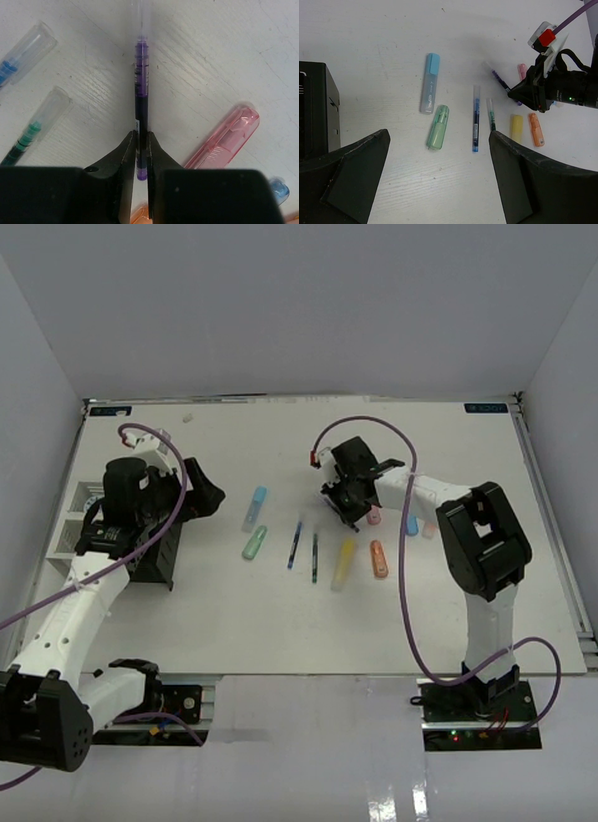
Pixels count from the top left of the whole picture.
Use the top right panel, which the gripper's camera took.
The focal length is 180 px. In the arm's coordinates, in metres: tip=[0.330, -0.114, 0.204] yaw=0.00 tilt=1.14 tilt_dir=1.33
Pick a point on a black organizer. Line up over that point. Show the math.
Black organizer: pixel (313, 112)
Going straight down, the gripper lands at: (393, 142)
Error right in the picture ~ -0.096 m
Error up in the picture ~ 0.019 m
Picture right, in the arm's axes = (cos(yaw), sin(yaw)) = (cos(0.00), sin(0.00)) = (1.000, 0.000)
Picture up, in the arm's axes = (-sin(yaw), cos(yaw)) = (0.000, 1.000)
Move = error right * picture right + error up * picture up = -0.096 * (1.000, 0.000) + 0.019 * (0.000, 1.000) = (-0.096, 0.019) m
Target = tip + move = (0.330, -0.114) + (-0.096, 0.019) = (0.234, -0.095) m
Distance to move = sqrt((-0.096)**2 + 0.019**2) = 0.098 m
Already lined up (within 0.02 m)? 0.098 >= 0.02, so no
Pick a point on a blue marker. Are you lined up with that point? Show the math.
Blue marker: pixel (430, 83)
Going straight down, the gripper lands at: (393, 142)
Error right in the picture ~ 0.058 m
Error up in the picture ~ 0.108 m
Picture right, in the arm's axes = (cos(yaw), sin(yaw)) = (cos(0.00), sin(0.00)) = (1.000, 0.000)
Picture up, in the arm's axes = (-sin(yaw), cos(yaw)) = (0.000, 1.000)
Move = error right * picture right + error up * picture up = 0.058 * (1.000, 0.000) + 0.108 * (0.000, 1.000) = (0.058, 0.108) m
Target = tip + move = (0.330, -0.114) + (0.058, 0.108) = (0.388, -0.006) m
Distance to move = sqrt(0.058**2 + 0.108**2) = 0.123 m
Lined up (within 0.02 m)? 0.123 >= 0.02, so no
